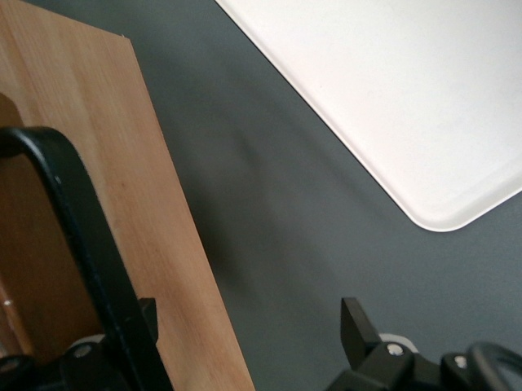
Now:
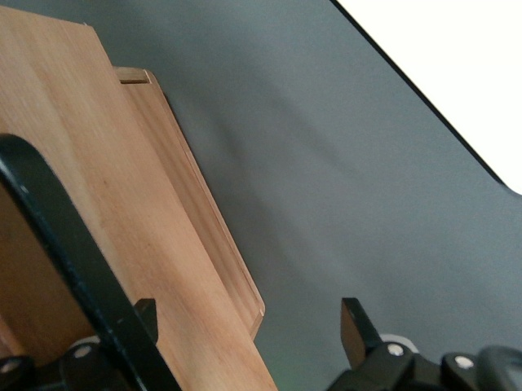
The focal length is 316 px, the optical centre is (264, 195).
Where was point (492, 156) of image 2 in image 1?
[397, 190]
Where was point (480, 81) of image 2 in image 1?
[382, 122]
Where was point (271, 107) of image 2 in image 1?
[209, 137]
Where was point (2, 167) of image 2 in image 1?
moved
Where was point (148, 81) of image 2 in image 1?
hidden
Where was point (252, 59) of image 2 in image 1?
[193, 95]
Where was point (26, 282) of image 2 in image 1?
moved
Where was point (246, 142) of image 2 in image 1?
[188, 168]
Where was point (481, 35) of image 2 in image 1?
[379, 82]
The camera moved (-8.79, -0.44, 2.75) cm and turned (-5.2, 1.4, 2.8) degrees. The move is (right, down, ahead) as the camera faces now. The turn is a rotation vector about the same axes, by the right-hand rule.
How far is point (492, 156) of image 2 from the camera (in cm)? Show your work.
In image 1: (397, 190)
Lens distortion: small
Corrected for the turn = (397, 190) rotated by (5.2, -1.4, -2.8) degrees = (388, 155)
Shift in x = 388 - 492 = -104 px
Pixels from centre = 388 - 264 = 124 px
Depth = (focal length * move right - pixels from centre * move ahead) / shift = (316 * (-8.79) - 124 * 2.75) / (-104) = (-2777.64 - 341) / (-104) = -3118.64 / (-104) = 30.0 cm
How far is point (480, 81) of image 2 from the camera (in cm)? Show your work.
In image 1: (382, 122)
Lens distortion: small
Corrected for the turn = (382, 122) rotated by (5.2, -1.4, -2.8) degrees = (372, 86)
Shift in x = 372 - 480 = -108 px
Pixels from centre = 372 - 264 = 108 px
Depth = (focal length * move right - pixels from centre * move ahead) / shift = (316 * (-8.79) - 108 * 2.75) / (-108) = (-2777.64 - 297) / (-108) = -3074.64 / (-108) = 28.5 cm
